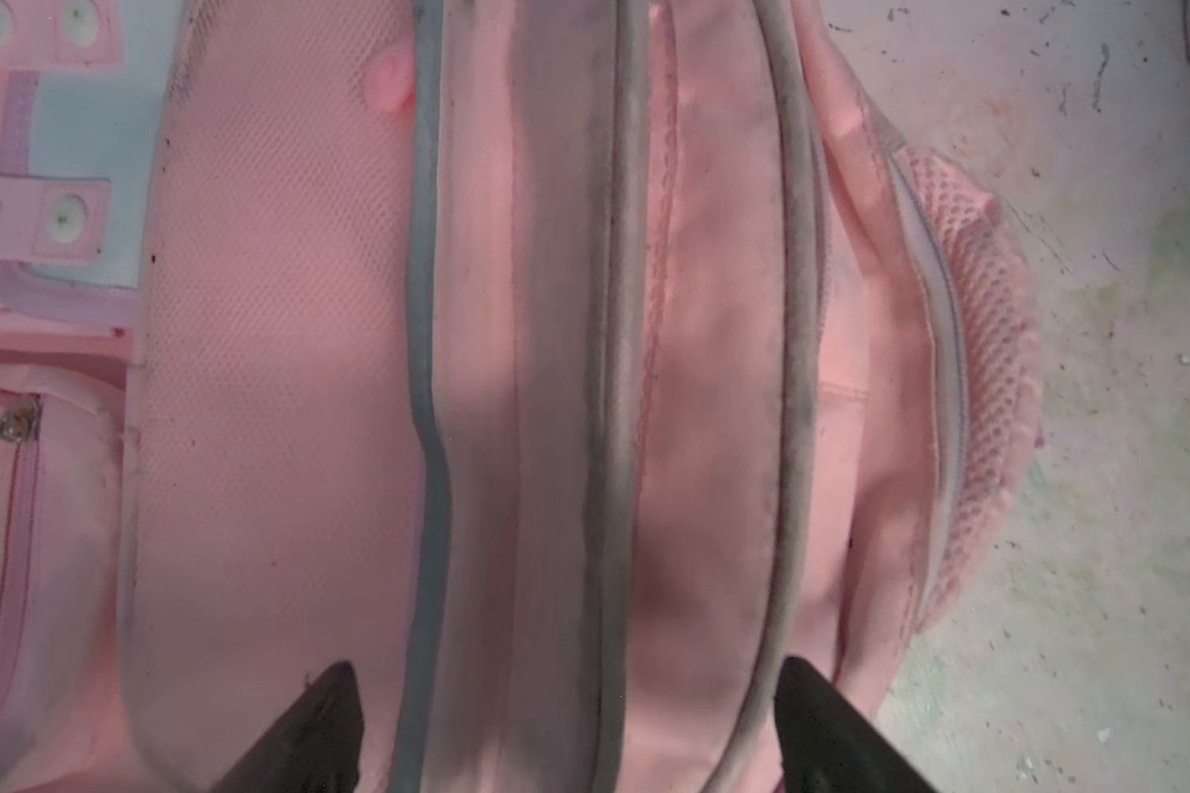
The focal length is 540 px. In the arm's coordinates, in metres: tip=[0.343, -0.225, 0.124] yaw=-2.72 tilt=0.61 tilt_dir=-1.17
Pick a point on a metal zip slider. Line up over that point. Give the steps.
Metal zip slider: at (18, 423)
Going straight down, the gripper lands at: (553, 560)
Error right in the image ≈ -0.160 m
Error up in the image ≈ 0.048 m
Image right, in the arm's axes = (cos(yaw), sin(yaw)) = (cos(-2.72), sin(-2.72)) = (-0.912, -0.409)
Image up, in the arm's axes = (-sin(yaw), cos(yaw)) = (0.409, -0.912)
Move = error right · image right + error up · image up = -0.160 · (-0.912, -0.409) + 0.048 · (0.409, -0.912) = (0.166, 0.022) m
New position = tip + move = (0.343, -0.225) + (0.166, 0.022) = (0.509, -0.203) m
Length of the move = √(0.166² + 0.022²) = 0.167 m
Lined up before the move (within 0.02 m)? 0.167 ≥ 0.02, so no
